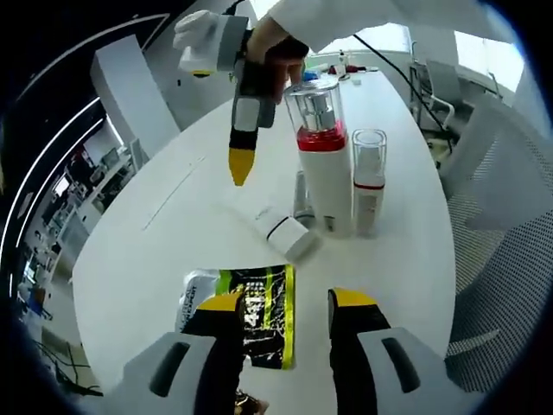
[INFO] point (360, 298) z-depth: 8 cm
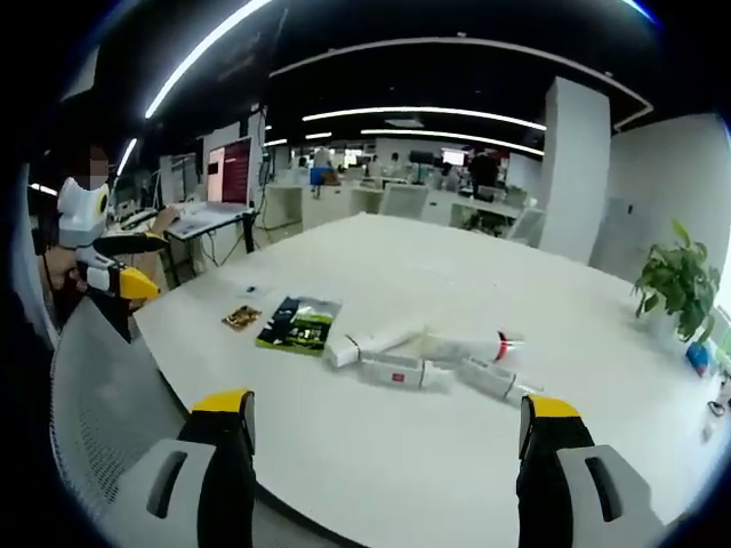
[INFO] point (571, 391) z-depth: 27 cm
